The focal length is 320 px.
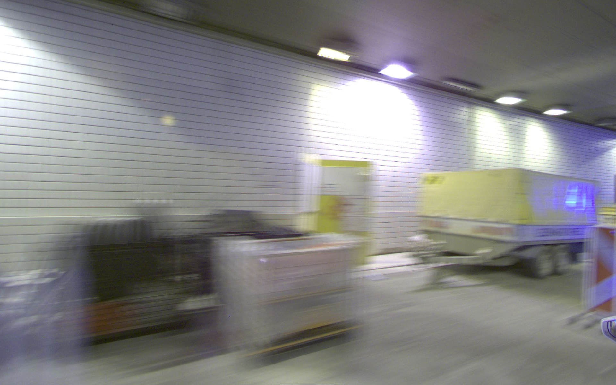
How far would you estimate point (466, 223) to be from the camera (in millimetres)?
5925

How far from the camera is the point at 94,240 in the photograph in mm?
3047

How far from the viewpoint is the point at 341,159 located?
22.4 ft

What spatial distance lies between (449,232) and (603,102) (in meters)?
8.70

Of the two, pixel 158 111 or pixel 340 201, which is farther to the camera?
pixel 340 201

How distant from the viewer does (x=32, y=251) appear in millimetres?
4613

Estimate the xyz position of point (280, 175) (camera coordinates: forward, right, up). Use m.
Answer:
(6.64, -0.63, 0.39)

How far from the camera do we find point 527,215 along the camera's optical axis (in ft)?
17.3

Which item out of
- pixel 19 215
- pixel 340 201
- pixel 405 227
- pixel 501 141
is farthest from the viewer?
pixel 501 141

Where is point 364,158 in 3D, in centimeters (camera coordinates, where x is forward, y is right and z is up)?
(770, 133, 86)

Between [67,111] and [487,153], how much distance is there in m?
10.7

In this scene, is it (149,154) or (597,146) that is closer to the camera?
(149,154)

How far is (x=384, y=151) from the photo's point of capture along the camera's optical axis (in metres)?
8.03

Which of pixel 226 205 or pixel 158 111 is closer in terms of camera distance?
pixel 158 111

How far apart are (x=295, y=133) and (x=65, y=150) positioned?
402 cm

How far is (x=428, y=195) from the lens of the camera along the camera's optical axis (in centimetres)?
662

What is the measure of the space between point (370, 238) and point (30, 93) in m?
6.71

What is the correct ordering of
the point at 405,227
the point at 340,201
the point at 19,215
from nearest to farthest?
the point at 19,215 → the point at 340,201 → the point at 405,227

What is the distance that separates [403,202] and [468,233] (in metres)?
2.55

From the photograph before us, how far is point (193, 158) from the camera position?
5773mm

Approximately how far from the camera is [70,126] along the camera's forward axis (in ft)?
16.1

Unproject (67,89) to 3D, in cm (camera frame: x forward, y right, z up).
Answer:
(488, -374, 156)

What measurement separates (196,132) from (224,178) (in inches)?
37.7
